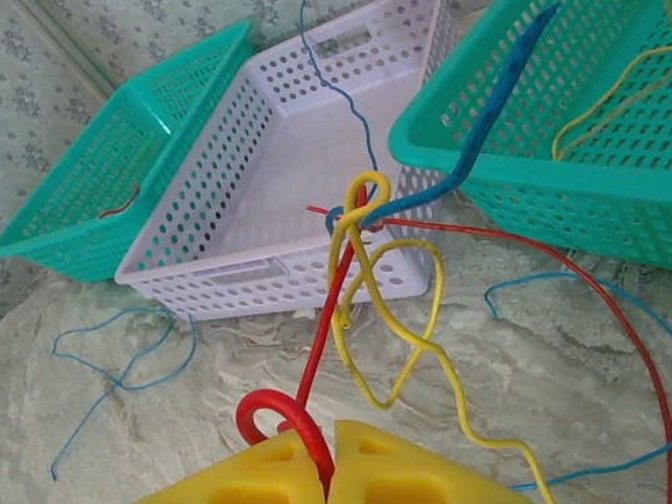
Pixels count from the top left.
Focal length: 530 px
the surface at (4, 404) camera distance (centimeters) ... 55
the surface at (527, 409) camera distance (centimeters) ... 28
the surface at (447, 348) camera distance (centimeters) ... 33
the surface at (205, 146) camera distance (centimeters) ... 54
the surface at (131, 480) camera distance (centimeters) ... 39
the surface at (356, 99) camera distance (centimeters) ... 60
